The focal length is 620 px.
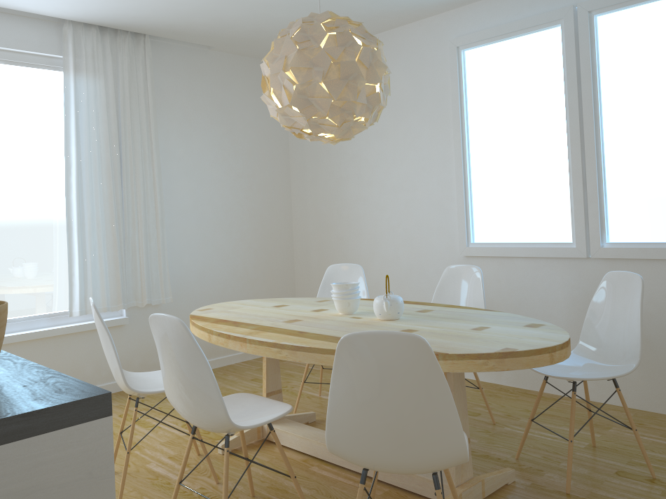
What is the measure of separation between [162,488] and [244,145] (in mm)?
3220

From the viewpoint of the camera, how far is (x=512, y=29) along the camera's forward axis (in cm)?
407

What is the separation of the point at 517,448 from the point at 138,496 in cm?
186

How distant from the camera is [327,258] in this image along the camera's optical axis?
5.57 m

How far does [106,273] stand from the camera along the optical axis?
4486 millimetres

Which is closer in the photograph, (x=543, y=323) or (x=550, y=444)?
(x=543, y=323)

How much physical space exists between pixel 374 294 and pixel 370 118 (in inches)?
98.2

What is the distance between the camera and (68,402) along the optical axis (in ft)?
3.36

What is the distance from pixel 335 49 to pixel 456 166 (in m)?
1.99

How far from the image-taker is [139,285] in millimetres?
4677

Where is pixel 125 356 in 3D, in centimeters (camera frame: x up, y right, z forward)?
(-80, -156, 472)

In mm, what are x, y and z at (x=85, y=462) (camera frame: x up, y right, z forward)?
(-350, -406, 1044)

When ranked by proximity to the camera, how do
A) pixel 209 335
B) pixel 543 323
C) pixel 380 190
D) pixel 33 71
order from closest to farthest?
1. pixel 543 323
2. pixel 209 335
3. pixel 33 71
4. pixel 380 190

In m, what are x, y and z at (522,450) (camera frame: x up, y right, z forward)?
(-1.01, 0.96, 3.23)

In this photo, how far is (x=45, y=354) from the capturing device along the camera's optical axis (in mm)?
4312

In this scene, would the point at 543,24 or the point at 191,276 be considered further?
the point at 191,276

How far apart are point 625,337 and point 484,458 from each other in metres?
0.90

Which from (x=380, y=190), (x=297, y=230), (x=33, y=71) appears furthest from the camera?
(x=297, y=230)

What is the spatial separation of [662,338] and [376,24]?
2941 mm

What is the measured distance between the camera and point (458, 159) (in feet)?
14.6

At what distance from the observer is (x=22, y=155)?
425 cm

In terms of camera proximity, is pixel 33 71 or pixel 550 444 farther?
pixel 33 71

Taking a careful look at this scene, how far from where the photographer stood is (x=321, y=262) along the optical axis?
5.62 m
